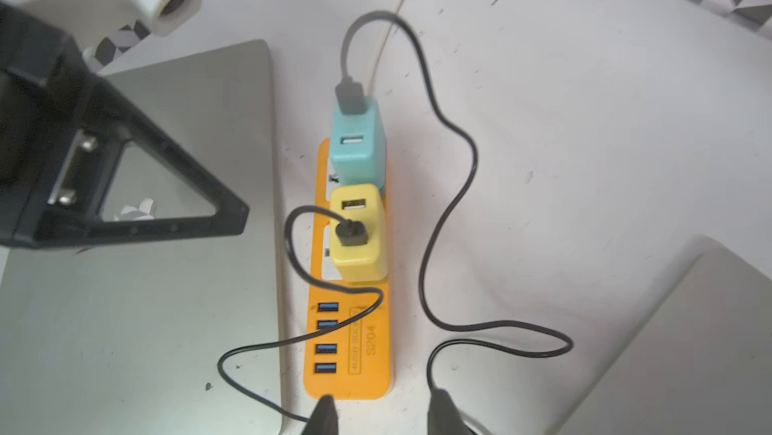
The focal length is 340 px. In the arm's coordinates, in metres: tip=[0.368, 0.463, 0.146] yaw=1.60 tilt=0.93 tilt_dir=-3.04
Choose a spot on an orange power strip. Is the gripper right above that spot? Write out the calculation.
Orange power strip: at (348, 359)
Going straight down, the gripper lands at: (366, 404)
Error right in the picture ≈ -0.009 m
Error up in the picture ≈ 0.020 m
Picture right, in the arm's axes = (cos(yaw), sin(yaw)) = (cos(1.60), sin(1.60)) = (-0.029, 1.000)
Picture up, in the arm's axes = (-sin(yaw), cos(yaw)) = (-1.000, -0.029)
Move = error right · picture right + error up · picture up = -0.009 · (-0.029, 1.000) + 0.020 · (-1.000, -0.029) = (-0.020, -0.010) m
Target = tip + move = (0.368, 0.463) + (-0.020, -0.010) = (0.348, 0.453) m
Length of the move = √((-0.020)² + (-0.010)²) = 0.022 m
Lined up (within 0.02 m)? 0.022 ≥ 0.02, so no
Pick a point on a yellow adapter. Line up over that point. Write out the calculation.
Yellow adapter: at (355, 202)
Going straight down, the gripper lands at: (366, 404)
Error right in the picture ≈ -0.002 m
Error up in the picture ≈ 0.090 m
Picture right, in the arm's axes = (cos(yaw), sin(yaw)) = (cos(1.60), sin(1.60)) = (-0.029, 1.000)
Picture up, in the arm's axes = (-sin(yaw), cos(yaw)) = (-1.000, -0.029)
Move = error right · picture right + error up · picture up = -0.002 · (-0.029, 1.000) + 0.090 · (-1.000, -0.029) = (-0.090, -0.005) m
Target = tip + move = (0.368, 0.463) + (-0.090, -0.005) = (0.278, 0.458) m
Length of the move = √((-0.090)² + (-0.005)²) = 0.090 m
Lined up already (within 0.02 m)? 0.090 ≥ 0.02, so no
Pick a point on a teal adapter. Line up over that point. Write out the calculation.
Teal adapter: at (358, 143)
Going straight down, the gripper lands at: (366, 404)
Error right in the picture ≈ 0.000 m
Error up in the picture ≈ 0.117 m
Picture right, in the arm's axes = (cos(yaw), sin(yaw)) = (cos(1.60), sin(1.60)) = (-0.029, 1.000)
Picture up, in the arm's axes = (-sin(yaw), cos(yaw)) = (-1.000, -0.029)
Move = error right · picture right + error up · picture up = 0.000 · (-0.029, 1.000) + 0.117 · (-1.000, -0.029) = (-0.117, -0.003) m
Target = tip + move = (0.368, 0.463) + (-0.117, -0.003) = (0.251, 0.460) m
Length of the move = √((-0.117)² + (-0.003)²) = 0.117 m
Lined up already (within 0.02 m)? 0.117 ≥ 0.02, so no
